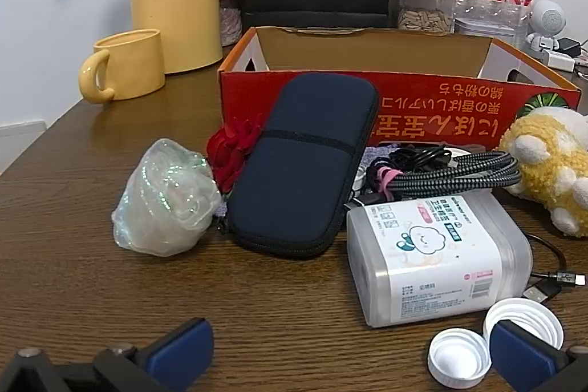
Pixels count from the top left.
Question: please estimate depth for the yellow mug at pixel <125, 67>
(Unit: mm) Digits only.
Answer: 448

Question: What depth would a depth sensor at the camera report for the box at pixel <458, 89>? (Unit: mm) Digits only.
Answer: 334

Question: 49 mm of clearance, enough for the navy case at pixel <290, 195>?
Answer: No

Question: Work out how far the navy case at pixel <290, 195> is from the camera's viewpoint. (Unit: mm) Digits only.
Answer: 246

